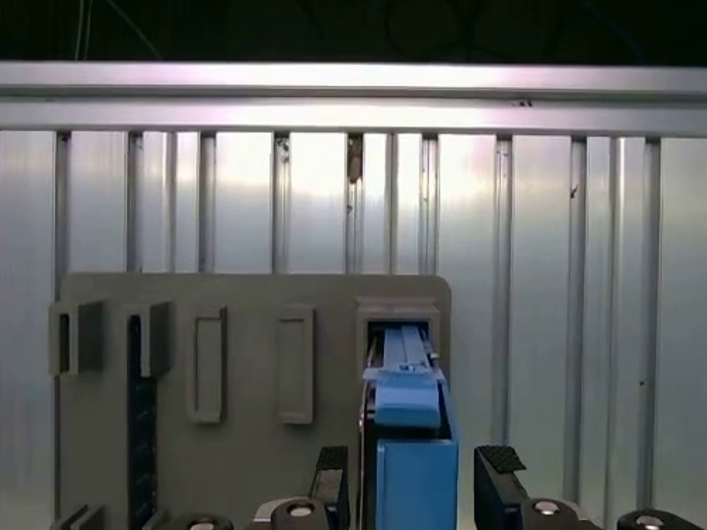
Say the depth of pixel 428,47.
around 1.095 metres
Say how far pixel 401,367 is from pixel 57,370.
around 0.192 metres
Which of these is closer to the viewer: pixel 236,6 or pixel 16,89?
pixel 16,89
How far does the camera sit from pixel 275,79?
around 0.299 metres
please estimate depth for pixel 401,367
around 0.179 metres
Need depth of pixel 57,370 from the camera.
around 0.282 metres
